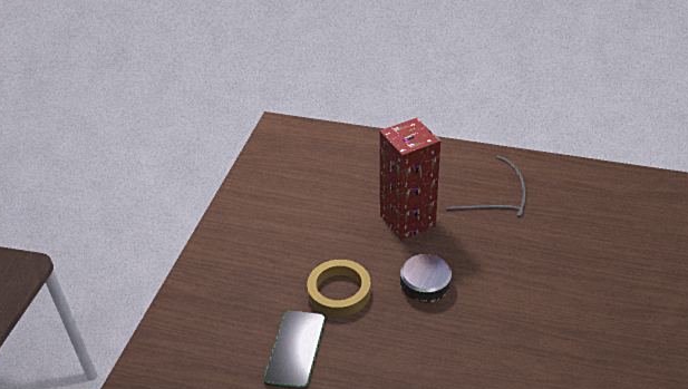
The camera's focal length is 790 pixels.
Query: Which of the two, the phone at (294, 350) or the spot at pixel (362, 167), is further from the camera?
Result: The spot at pixel (362, 167) is more distant.
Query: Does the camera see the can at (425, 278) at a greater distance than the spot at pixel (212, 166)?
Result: no
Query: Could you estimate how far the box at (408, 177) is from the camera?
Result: 1.31 meters or so.
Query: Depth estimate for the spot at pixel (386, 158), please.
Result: The depth is 1.33 meters.
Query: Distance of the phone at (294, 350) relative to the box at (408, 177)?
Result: I get 0.34 meters.
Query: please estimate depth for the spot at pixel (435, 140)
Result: Close to 1.29 meters.
